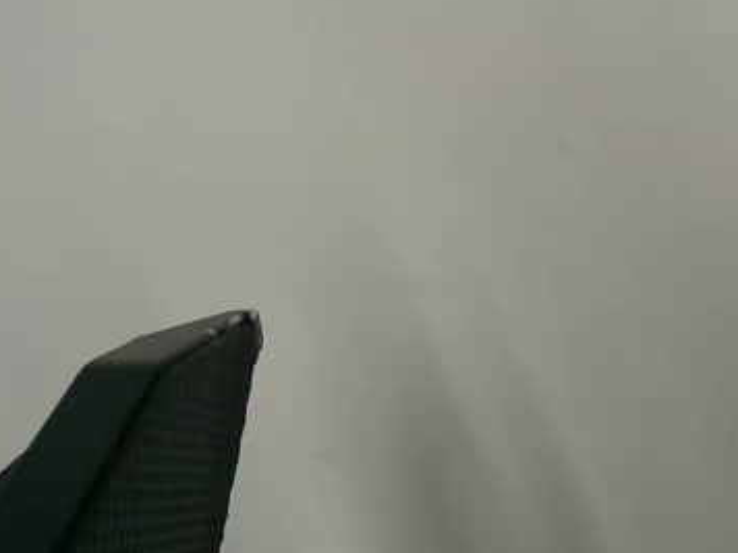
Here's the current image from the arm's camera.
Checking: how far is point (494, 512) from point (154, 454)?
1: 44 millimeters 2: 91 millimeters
2
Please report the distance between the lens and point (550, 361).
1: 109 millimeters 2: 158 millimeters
2
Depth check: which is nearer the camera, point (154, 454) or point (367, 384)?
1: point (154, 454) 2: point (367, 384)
1
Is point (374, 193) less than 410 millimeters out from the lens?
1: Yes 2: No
1
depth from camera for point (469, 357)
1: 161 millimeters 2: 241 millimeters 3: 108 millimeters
1
